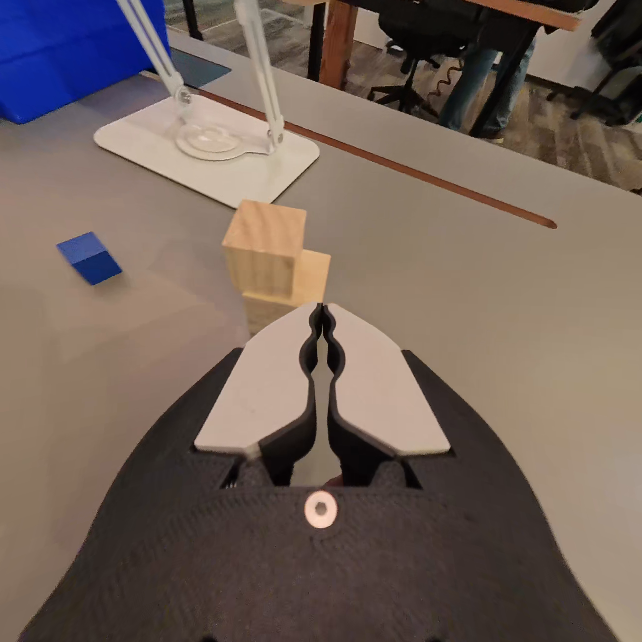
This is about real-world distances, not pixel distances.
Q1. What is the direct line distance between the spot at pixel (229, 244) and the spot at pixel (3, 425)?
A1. 17.6 centimetres.

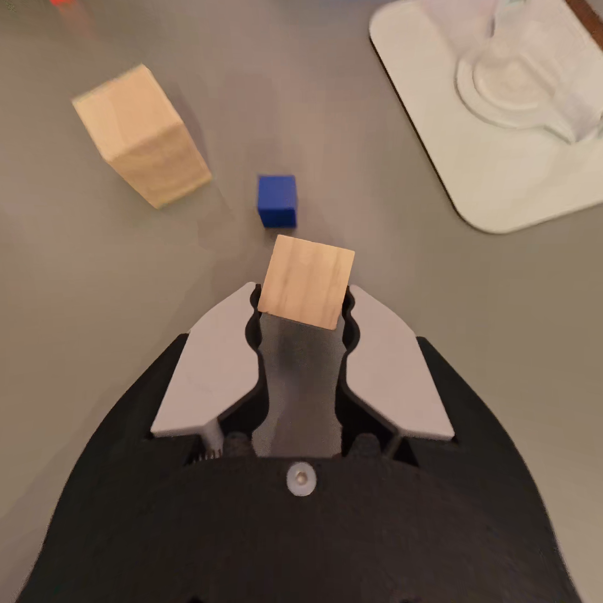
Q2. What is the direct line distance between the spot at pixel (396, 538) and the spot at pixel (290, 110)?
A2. 26.3 centimetres.

